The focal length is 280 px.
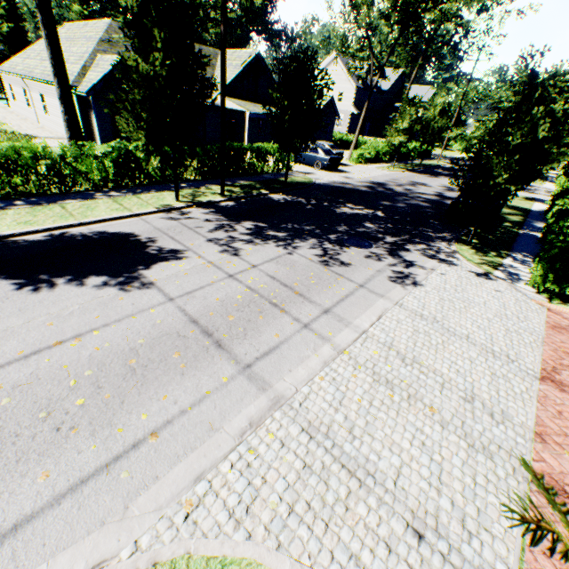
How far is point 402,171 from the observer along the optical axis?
1102 inches

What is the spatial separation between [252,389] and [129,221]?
8.30 m

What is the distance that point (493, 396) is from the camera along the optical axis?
5.43m

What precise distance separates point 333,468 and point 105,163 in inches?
547

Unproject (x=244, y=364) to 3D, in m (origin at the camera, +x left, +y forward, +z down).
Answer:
(0.76, 5.32, 1.50)

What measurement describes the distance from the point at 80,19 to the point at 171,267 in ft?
216

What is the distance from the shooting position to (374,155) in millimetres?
29359

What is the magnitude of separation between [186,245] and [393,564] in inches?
337

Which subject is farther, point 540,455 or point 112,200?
point 112,200

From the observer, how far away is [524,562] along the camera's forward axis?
3.39 metres

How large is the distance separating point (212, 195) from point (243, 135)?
718 inches

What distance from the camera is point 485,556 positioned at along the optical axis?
338cm

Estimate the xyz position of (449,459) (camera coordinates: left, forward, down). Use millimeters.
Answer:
(-2484, 4285, 2631)

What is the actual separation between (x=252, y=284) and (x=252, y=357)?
8.52 ft

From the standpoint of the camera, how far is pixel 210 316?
6371mm

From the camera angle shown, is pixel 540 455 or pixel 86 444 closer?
pixel 86 444

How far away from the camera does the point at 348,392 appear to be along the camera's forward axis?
5078mm

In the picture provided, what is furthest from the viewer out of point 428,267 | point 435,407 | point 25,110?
point 25,110

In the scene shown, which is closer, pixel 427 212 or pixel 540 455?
pixel 540 455

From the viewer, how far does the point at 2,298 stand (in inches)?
238

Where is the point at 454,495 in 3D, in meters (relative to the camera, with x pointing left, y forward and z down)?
(-2.32, 3.88, 2.88)

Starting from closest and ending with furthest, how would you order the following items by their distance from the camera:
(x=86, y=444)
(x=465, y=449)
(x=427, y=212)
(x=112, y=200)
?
(x=86, y=444) → (x=465, y=449) → (x=112, y=200) → (x=427, y=212)

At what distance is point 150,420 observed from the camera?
4.22 m
